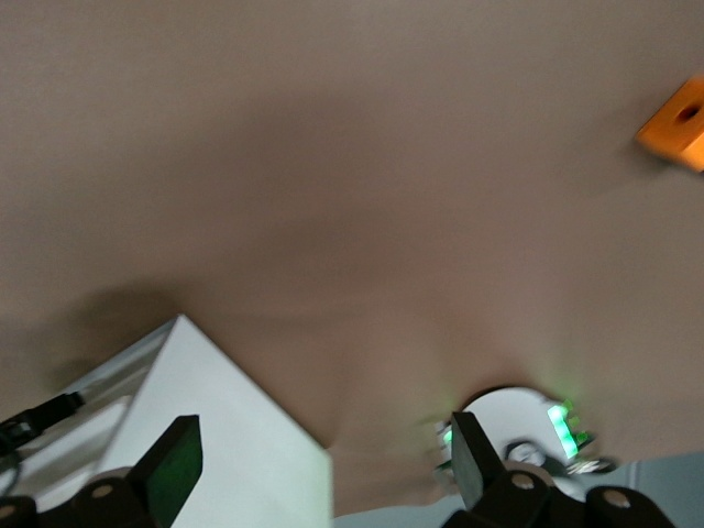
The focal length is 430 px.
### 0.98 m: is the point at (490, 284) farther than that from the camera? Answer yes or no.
No.

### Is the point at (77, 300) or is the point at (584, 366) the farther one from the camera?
The point at (584, 366).

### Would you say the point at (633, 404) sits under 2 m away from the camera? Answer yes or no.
Yes.

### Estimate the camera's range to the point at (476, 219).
~0.515 m.

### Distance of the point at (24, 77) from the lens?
~0.421 m.

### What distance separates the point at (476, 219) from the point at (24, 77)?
~0.503 m.

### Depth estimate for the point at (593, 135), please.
~0.469 m.

